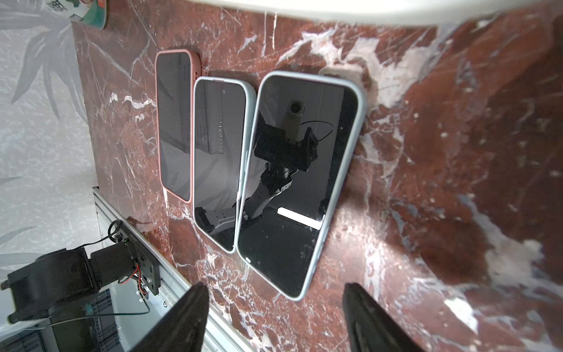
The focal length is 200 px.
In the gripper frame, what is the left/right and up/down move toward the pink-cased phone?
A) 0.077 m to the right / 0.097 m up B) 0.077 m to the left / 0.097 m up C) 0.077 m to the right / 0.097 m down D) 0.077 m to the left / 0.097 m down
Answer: B
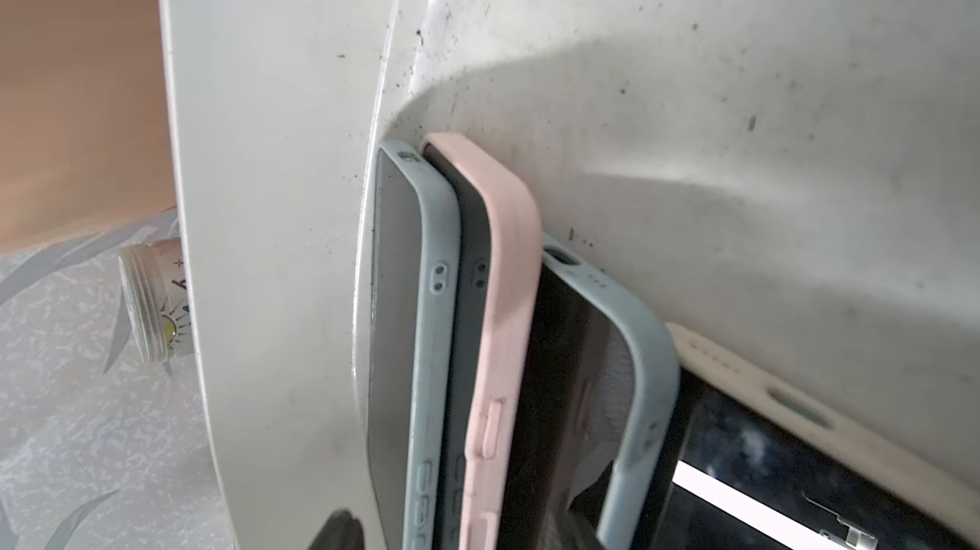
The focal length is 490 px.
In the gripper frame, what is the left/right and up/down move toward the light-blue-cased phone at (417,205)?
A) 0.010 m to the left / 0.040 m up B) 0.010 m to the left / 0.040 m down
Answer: A
